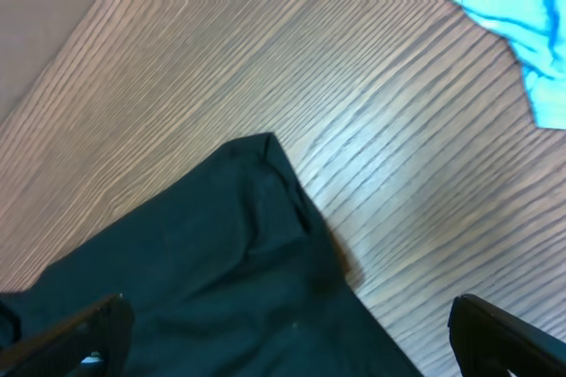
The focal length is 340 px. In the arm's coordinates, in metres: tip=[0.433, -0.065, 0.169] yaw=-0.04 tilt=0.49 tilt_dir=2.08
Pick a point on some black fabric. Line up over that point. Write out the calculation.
Black fabric: pixel (217, 260)
Spot straight below the gripper: (352, 228)
Offset right in the image ≈ -0.117 m
Offset up in the image ≈ -0.033 m
Image right, in the arm's axes = (cos(yaw), sin(yaw)) = (cos(-0.04), sin(-0.04)) = (0.999, -0.040)
Image up, in the arm's axes = (-sin(yaw), cos(yaw)) = (0.040, 0.999)
Move = offset right × image right + offset up × image up = -0.117 × (0.999, -0.040) + (-0.033) × (0.040, 0.999) = (-0.118, -0.028) m
New position = tip + move = (0.433, -0.065) + (-0.118, -0.028) = (0.315, -0.093) m
Length of the move = √((-0.118)² + (-0.028)²) = 0.121 m
Lined up before the move (within 0.02 m)? 0.121 ≥ 0.02, so no
